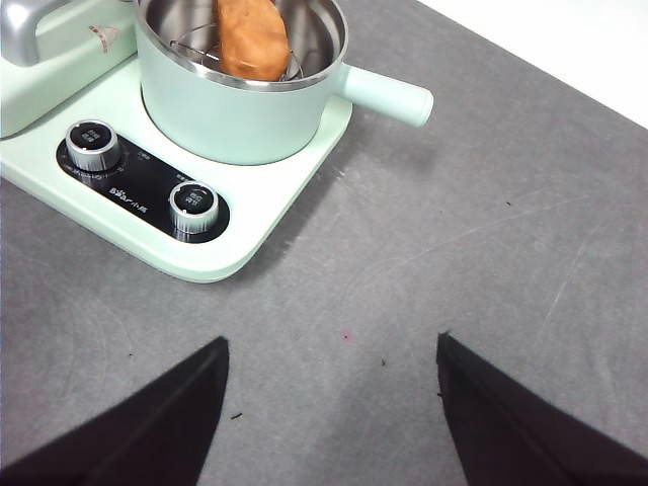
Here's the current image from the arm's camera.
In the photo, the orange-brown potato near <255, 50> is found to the left of the gripper.
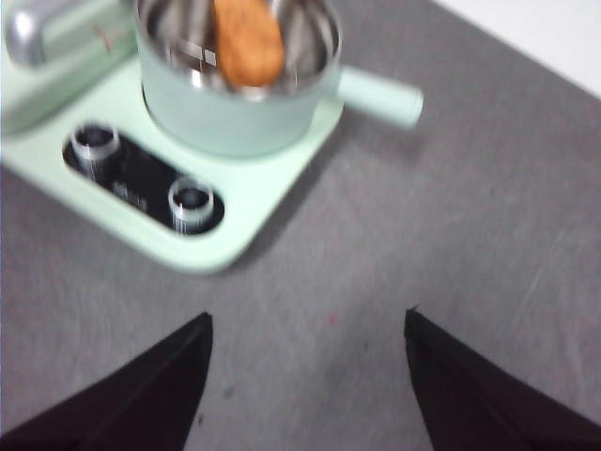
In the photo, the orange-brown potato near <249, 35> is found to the left of the gripper.
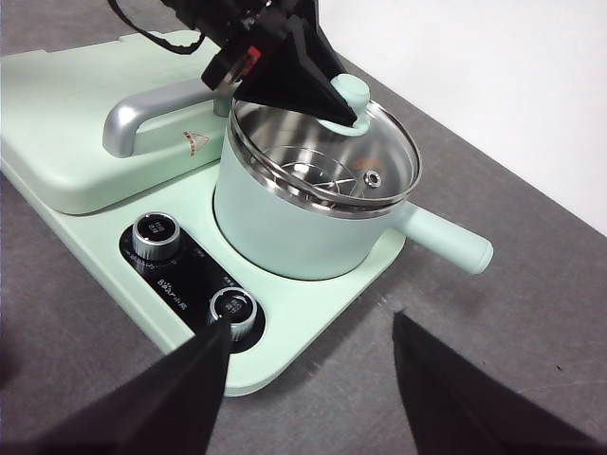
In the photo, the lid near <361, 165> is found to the right of the gripper.
